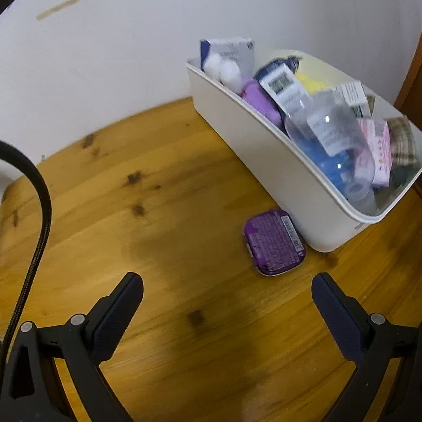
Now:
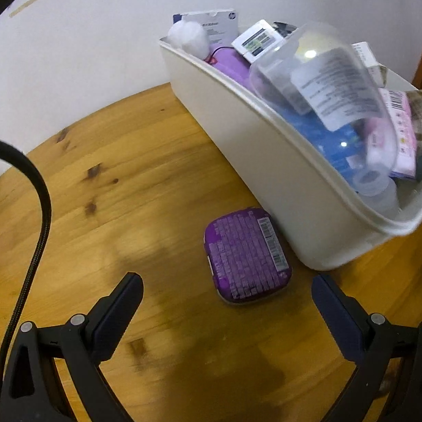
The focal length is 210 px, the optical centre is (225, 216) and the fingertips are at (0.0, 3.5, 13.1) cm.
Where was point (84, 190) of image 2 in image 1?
[127, 194]
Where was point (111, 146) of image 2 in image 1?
[146, 155]
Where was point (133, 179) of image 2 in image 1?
[174, 185]
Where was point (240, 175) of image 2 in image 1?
[262, 184]
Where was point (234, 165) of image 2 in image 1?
[256, 177]
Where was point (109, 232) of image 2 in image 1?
[159, 230]
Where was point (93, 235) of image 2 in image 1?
[144, 232]
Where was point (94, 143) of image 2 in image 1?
[127, 151]
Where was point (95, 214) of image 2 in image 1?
[143, 214]
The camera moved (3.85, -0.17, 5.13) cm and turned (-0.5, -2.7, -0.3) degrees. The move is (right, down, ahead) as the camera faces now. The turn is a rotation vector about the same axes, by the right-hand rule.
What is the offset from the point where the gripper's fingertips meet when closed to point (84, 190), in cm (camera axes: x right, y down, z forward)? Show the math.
Match in image 1: (127, 194)
Lens distortion: too large to triangulate
Depth by eye ≈ 17.1 cm
Right of the camera ≈ -13.8 cm
Down from the camera ≈ -2.5 cm
Offset = (right, down, depth) − fingertips = (-13.8, -2.5, 17.1) − (0.0, 3.5, 13.1) = (-13.8, -6.0, 4.0) cm
Between the fingers? no
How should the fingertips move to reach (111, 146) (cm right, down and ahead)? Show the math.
Match in image 1: (146, 155)
Lens distortion: too large to triangulate
Depth by eye ≈ 20.2 cm
Right of the camera ≈ -12.8 cm
Down from the camera ≈ -7.9 cm
Offset = (right, down, depth) − fingertips = (-12.8, -7.9, 20.2) − (0.0, 3.5, 13.1) = (-12.8, -11.4, 7.1) cm
Between the fingers? no
